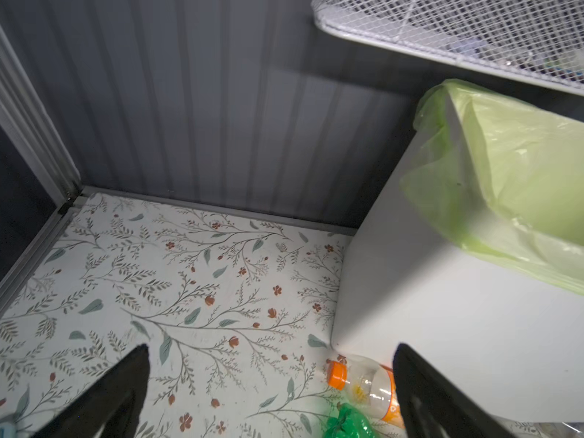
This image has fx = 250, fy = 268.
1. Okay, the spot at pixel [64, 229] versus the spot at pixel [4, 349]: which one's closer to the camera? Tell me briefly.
The spot at pixel [4, 349], I think.
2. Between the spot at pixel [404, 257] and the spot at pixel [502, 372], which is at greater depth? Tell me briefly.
Probably the spot at pixel [502, 372].
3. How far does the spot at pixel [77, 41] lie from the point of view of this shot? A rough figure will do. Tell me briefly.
Estimated at 314 millimetres.
